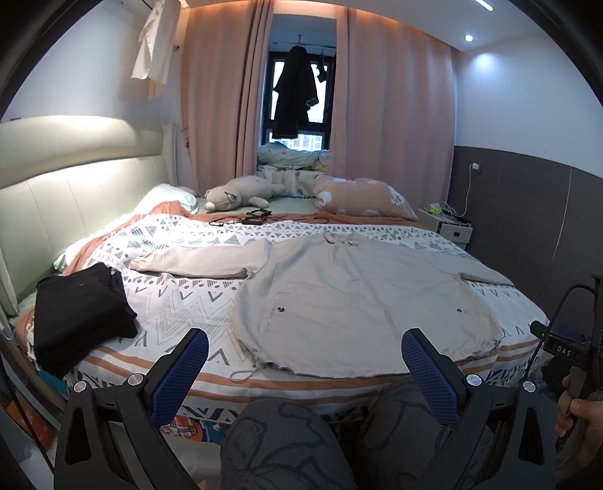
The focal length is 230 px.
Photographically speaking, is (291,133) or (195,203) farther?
(291,133)

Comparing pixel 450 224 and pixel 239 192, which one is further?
pixel 450 224

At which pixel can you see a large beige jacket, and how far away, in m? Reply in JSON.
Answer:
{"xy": [350, 297], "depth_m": 0.578}

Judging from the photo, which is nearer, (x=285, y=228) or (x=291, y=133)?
(x=285, y=228)

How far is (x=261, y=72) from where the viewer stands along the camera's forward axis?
142.5 centimetres

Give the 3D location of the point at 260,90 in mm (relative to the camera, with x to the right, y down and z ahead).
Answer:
(-353, -1411, 1512)

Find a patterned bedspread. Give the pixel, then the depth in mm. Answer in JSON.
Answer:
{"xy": [181, 297], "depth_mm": 521}

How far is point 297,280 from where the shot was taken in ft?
2.12

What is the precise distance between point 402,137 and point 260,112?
4.146 ft

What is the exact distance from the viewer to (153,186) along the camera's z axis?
54.37 inches

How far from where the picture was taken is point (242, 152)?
1725 millimetres

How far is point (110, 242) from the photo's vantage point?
2.068 feet

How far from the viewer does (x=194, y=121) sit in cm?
153.9

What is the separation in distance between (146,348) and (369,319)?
46.9 centimetres

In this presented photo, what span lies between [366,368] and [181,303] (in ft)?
1.42

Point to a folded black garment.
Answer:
(78, 308)

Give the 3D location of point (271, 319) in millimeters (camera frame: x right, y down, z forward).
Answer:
(-67, 123, 469)

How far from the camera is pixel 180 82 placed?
1392mm

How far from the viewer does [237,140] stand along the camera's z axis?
66.49 inches

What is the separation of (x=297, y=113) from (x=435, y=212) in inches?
64.66
